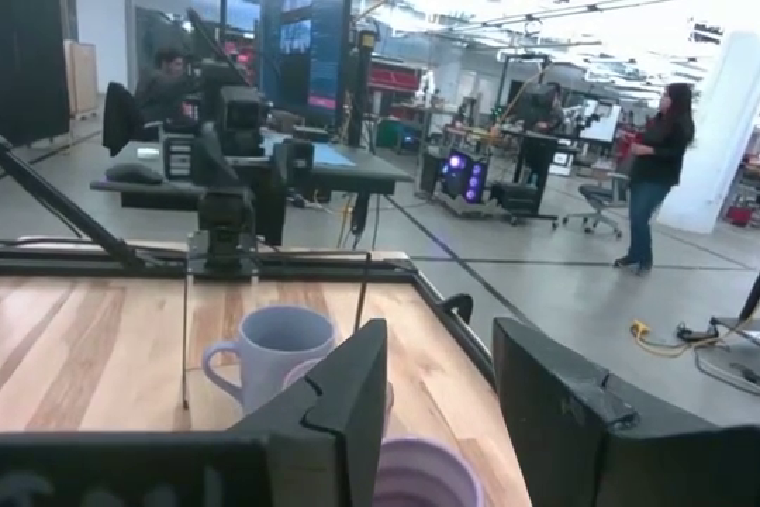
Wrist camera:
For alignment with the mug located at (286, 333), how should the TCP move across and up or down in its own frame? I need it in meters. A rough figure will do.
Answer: left by 0.12 m and down by 0.18 m
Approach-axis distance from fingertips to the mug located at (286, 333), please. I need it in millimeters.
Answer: 307 mm
